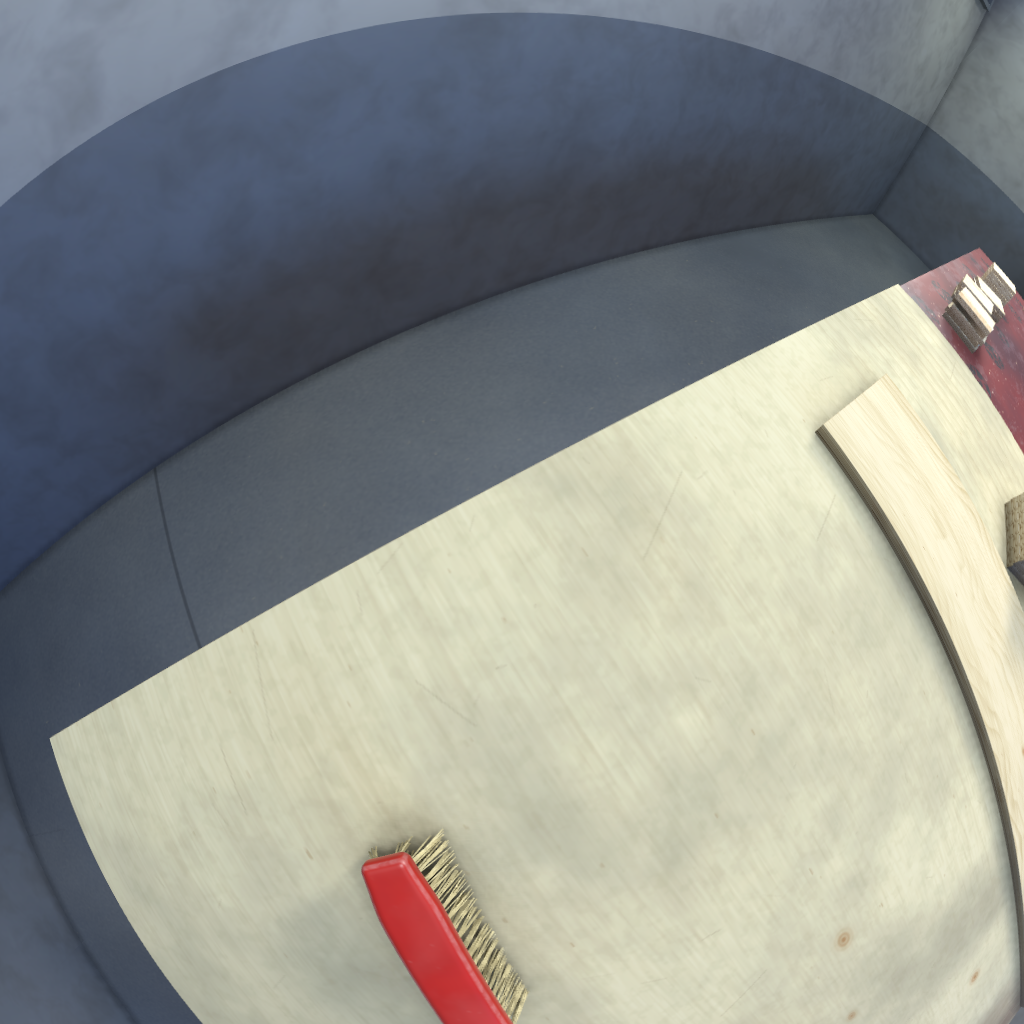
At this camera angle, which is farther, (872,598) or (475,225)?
(475,225)

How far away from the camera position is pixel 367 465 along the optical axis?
44.37 inches

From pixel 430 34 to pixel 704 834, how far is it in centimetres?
122.0

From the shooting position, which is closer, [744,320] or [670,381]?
[670,381]

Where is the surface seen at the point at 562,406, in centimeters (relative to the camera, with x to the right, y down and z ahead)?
(13.8, -28.8, 122.3)

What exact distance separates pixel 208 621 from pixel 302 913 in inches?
38.21

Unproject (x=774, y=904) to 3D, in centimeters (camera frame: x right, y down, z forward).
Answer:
(19.6, 29.3, 21.2)

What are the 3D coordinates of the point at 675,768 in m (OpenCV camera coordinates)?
(0.107, 0.168, 0.255)

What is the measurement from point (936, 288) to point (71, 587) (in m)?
2.329

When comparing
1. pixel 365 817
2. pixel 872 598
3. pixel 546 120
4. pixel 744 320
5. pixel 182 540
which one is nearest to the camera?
pixel 365 817

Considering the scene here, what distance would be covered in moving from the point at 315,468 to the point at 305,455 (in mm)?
54

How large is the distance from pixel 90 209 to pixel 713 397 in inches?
41.75

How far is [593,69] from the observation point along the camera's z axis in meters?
0.742

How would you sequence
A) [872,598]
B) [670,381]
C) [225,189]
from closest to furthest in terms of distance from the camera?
[872,598], [225,189], [670,381]

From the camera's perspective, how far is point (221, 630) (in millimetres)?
946

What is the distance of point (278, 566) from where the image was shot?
101.6 centimetres

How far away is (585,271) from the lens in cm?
145.0

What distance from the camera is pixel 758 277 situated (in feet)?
5.075

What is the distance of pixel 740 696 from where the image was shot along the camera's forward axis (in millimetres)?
274

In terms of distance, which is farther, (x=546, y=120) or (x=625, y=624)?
(x=546, y=120)

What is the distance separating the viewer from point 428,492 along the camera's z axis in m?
1.109

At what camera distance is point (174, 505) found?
41.45 inches

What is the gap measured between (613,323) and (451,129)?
2.583 feet
